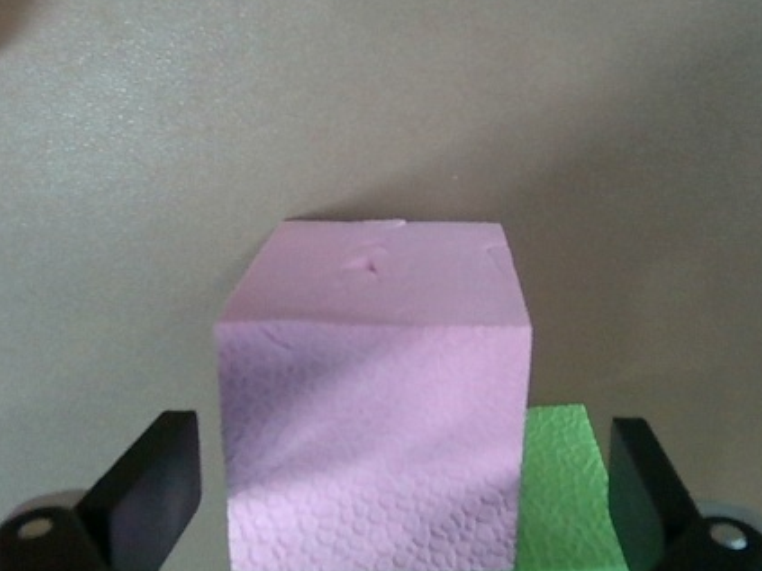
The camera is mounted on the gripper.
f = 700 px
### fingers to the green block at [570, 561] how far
The green block at [570, 561] is 4.4 centimetres away.

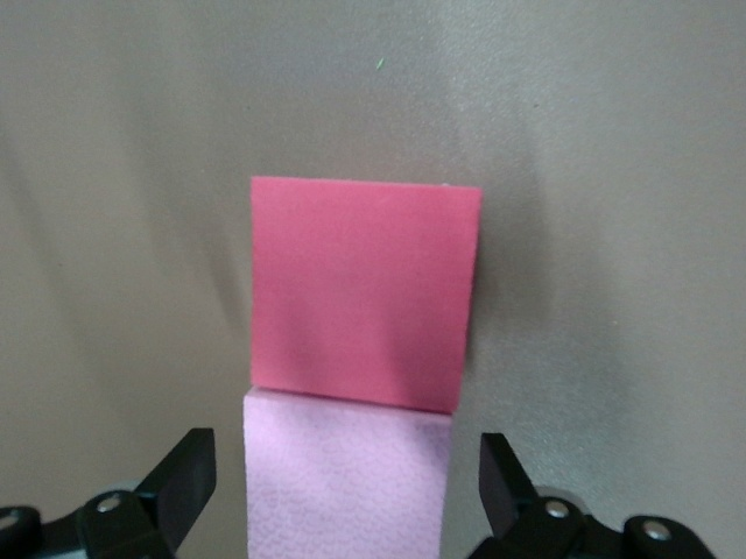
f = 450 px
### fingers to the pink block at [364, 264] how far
The pink block at [364, 264] is 8.3 centimetres away.

